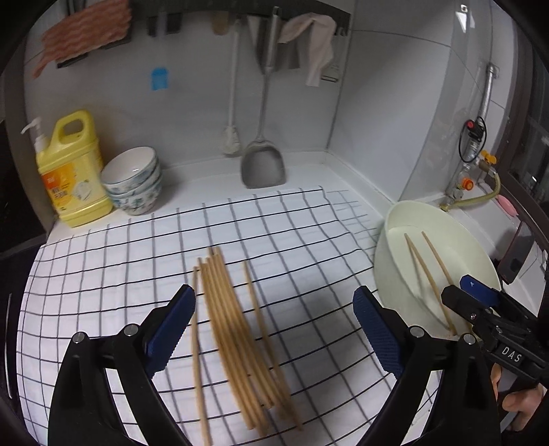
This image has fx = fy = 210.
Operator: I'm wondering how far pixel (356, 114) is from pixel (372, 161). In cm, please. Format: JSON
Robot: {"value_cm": 12.3}
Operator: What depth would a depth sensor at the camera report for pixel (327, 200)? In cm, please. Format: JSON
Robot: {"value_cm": 40.5}
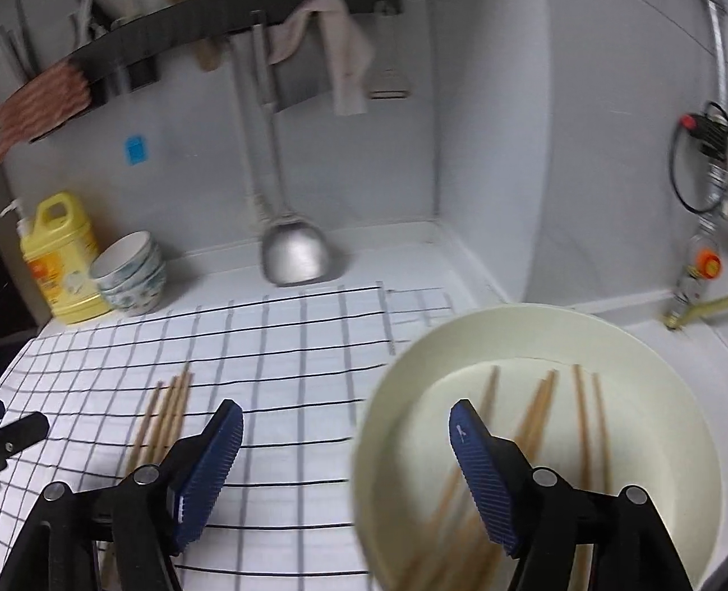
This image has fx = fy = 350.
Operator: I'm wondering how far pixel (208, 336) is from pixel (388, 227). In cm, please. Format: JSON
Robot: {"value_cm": 31.2}
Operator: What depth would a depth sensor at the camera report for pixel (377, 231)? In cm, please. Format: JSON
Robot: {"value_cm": 53.5}
